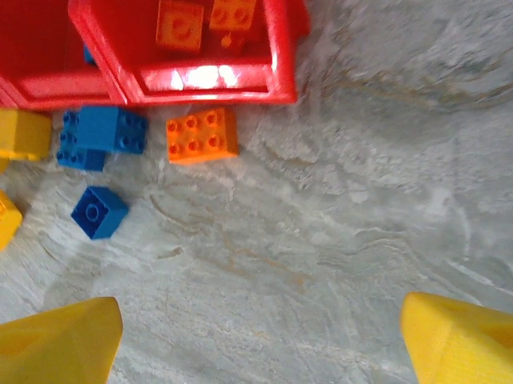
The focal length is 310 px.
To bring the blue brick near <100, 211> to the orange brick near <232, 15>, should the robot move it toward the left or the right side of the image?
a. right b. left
a.
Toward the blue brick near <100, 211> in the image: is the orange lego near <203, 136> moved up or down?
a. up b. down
b.
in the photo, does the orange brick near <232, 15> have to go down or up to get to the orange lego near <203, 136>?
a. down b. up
a.
